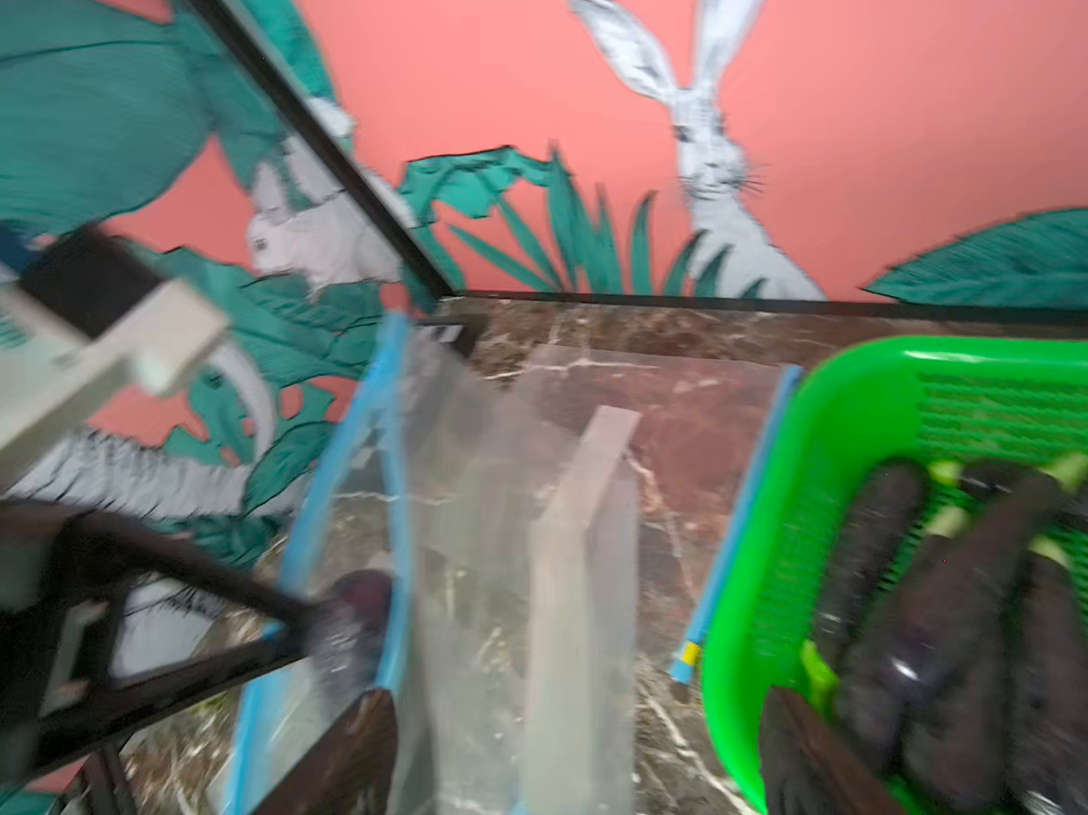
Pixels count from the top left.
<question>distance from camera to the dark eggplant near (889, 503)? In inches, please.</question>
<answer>Approx. 12.9 inches.</answer>
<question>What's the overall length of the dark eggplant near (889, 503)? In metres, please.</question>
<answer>Approx. 0.125 metres.</answer>
